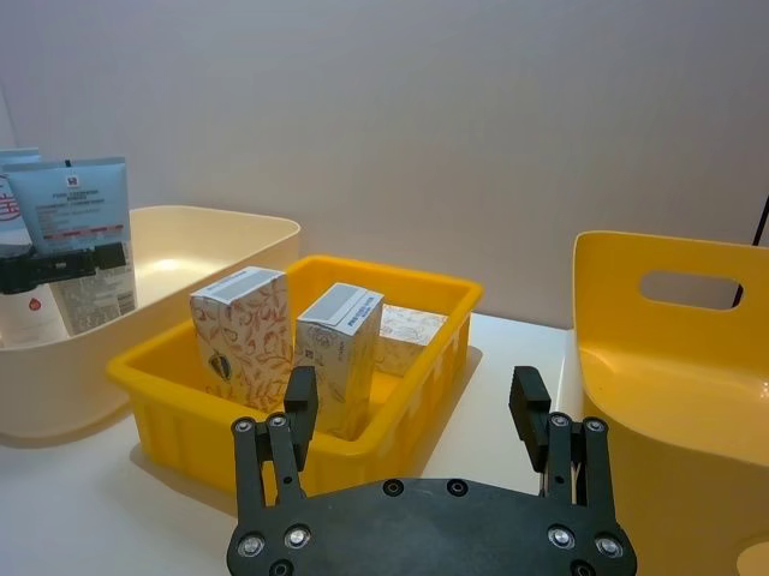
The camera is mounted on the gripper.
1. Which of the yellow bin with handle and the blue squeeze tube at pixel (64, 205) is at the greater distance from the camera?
yellow bin with handle
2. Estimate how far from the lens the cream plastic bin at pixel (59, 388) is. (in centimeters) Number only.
30.4
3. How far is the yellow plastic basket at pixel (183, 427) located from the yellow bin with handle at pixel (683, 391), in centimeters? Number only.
39.1
